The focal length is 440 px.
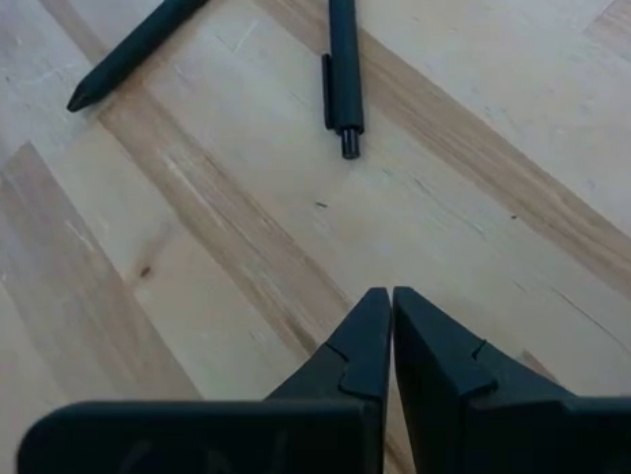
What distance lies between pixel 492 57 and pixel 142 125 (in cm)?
14.0

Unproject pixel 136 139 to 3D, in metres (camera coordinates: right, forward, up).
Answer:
(-0.073, 0.190, 0.040)

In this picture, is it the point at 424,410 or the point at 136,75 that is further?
the point at 136,75

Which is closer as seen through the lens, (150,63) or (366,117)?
(366,117)

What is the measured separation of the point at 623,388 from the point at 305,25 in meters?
0.165

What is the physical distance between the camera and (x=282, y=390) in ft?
0.204

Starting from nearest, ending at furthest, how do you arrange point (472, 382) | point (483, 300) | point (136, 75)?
point (472, 382), point (483, 300), point (136, 75)

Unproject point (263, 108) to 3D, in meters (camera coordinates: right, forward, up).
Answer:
(-0.020, 0.172, 0.049)

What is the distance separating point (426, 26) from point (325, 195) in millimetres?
72

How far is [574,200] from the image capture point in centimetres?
12.7

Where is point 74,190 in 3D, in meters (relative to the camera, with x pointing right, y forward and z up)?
(-0.101, 0.195, 0.020)

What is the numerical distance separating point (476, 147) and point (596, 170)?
3.7 centimetres

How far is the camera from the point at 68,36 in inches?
8.60

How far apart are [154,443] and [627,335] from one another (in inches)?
5.04

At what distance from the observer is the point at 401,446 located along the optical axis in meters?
0.130

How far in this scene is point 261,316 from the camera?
15.4 centimetres

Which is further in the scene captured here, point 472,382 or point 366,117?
point 366,117

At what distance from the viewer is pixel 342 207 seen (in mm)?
152

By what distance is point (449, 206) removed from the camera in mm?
140

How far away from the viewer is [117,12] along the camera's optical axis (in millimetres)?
211

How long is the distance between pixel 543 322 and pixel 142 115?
0.565ft

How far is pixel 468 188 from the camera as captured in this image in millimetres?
139

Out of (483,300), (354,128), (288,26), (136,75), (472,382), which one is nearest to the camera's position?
(472,382)
